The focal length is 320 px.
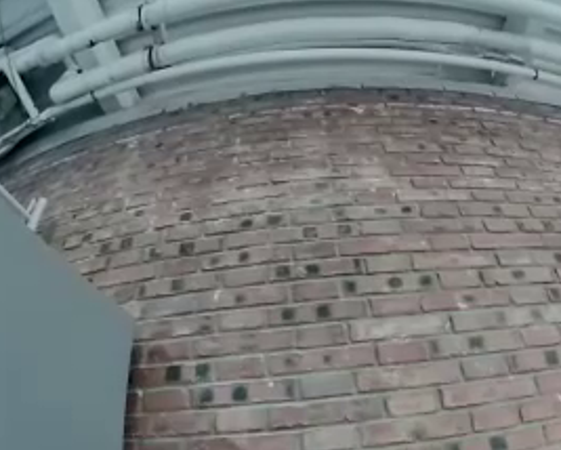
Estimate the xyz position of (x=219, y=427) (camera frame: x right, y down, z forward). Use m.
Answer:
(-0.144, 0.405, 0.568)

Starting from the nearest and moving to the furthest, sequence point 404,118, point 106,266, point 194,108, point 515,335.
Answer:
point 515,335, point 106,266, point 404,118, point 194,108

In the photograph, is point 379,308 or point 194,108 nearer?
point 379,308

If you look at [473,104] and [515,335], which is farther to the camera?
[473,104]

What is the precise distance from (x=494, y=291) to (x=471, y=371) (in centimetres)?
22.8

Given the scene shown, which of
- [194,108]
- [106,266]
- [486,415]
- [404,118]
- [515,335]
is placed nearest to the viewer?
[486,415]

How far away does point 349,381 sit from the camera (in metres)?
0.58

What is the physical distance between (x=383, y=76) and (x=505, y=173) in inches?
27.49

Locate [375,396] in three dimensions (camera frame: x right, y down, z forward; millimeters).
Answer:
(187, 340, 552)

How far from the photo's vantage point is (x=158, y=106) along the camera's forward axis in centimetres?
150.6

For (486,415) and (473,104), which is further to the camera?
(473,104)

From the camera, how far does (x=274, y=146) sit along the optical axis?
1135 millimetres

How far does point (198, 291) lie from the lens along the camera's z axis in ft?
2.62

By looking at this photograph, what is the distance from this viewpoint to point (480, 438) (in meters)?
0.45

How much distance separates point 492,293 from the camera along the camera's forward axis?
65.8 centimetres

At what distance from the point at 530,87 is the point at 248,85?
1259mm

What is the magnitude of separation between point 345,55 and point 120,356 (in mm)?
1226

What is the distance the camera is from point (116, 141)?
4.517ft

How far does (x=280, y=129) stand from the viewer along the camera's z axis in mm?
1200

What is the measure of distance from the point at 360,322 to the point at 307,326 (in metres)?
0.12

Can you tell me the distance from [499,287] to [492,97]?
102.3 cm

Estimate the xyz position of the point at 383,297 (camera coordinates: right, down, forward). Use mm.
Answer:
(238, 161, 698)

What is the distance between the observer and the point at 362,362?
605 mm
